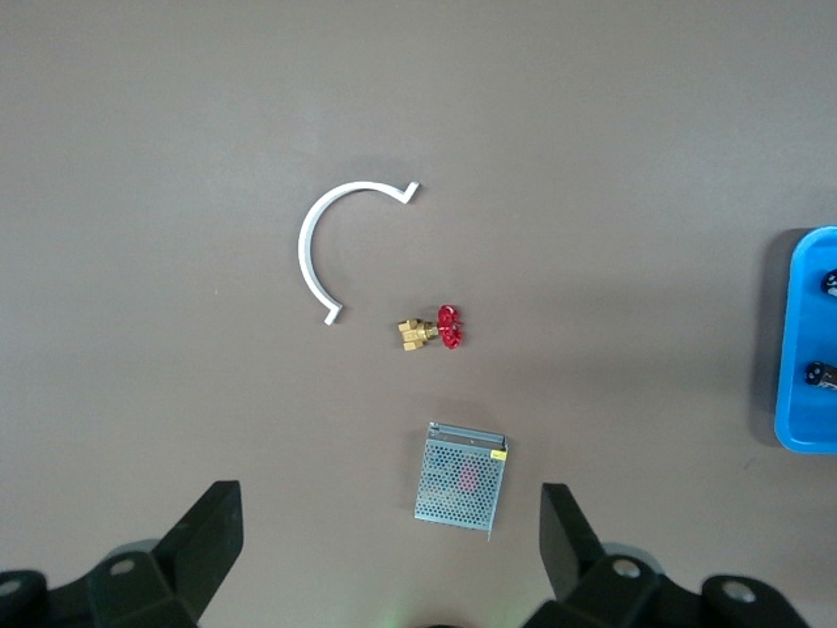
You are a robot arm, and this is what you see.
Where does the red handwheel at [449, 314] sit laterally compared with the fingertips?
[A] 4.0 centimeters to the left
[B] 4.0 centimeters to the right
B
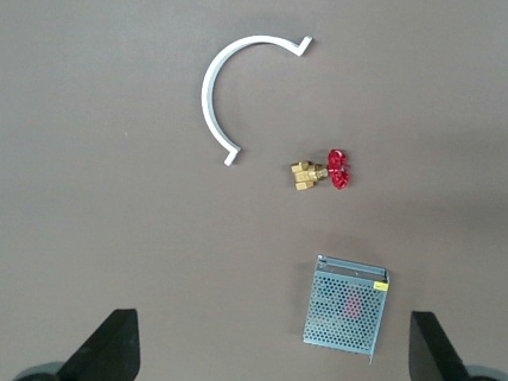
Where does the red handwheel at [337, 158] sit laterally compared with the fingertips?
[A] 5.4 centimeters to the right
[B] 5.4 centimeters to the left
A
